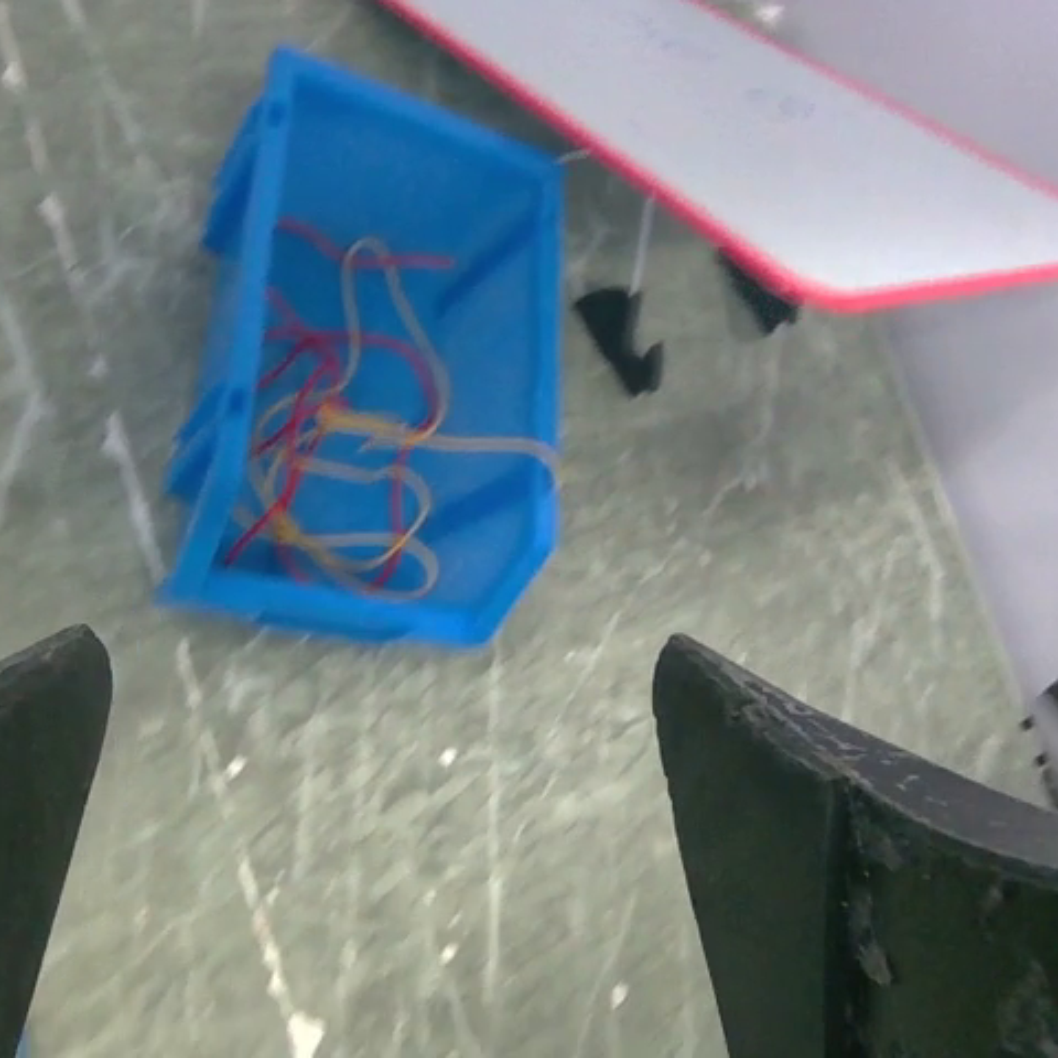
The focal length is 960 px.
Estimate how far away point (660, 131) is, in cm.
45.8
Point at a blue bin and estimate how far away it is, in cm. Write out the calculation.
Pixel: (358, 164)
Edges: (342, 635), (422, 101)
Size in the image = √((422 - 342)² + (635 - 101)²) = 540 px
Physical size ≈ 25.0 cm
Distance from the camera = focal length × physical size / size in the image = 960 × 25.0 / 540 = 44.4 cm
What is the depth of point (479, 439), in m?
0.47
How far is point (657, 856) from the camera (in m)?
0.54
